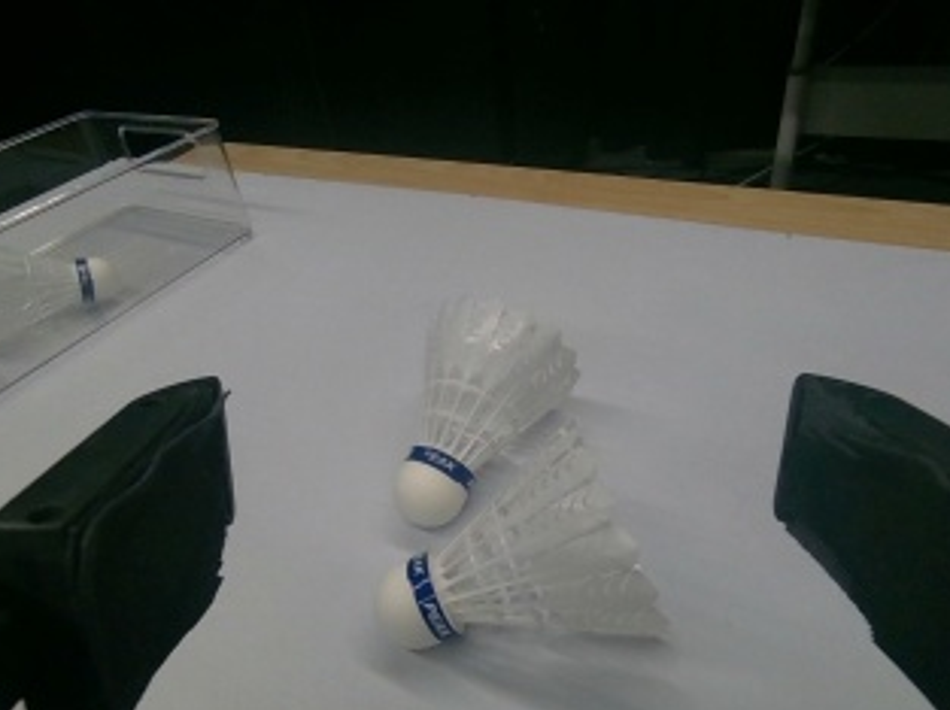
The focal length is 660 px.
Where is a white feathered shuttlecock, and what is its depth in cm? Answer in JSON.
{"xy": [499, 359], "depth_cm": 23.5}
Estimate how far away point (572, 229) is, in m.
0.402
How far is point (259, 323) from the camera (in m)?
0.362
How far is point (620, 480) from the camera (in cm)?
24.2
